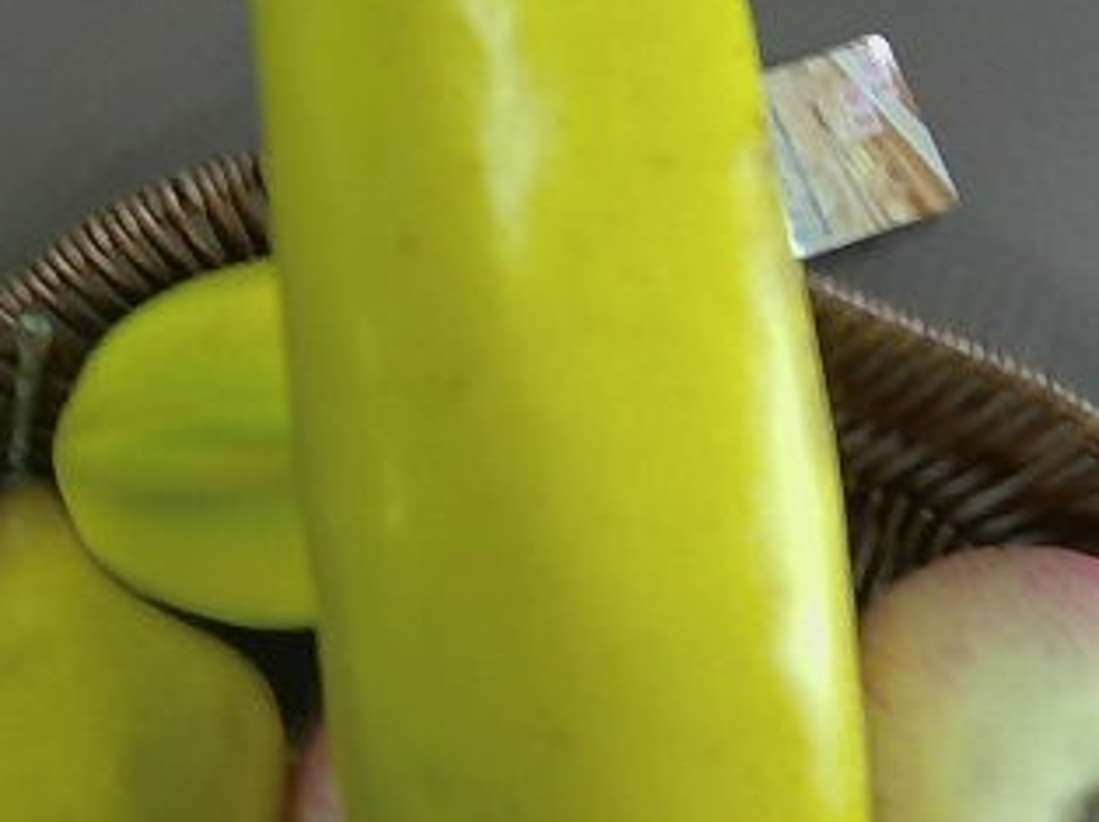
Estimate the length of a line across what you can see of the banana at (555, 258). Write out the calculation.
Real size ≈ 3.8 cm
Endpoints: (285, 289), (778, 233)
Size in the image = √((778 - 285)² + (289 - 233)²) = 496 px
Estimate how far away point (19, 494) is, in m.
0.34
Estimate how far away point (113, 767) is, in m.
0.29
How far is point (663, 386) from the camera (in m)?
0.11
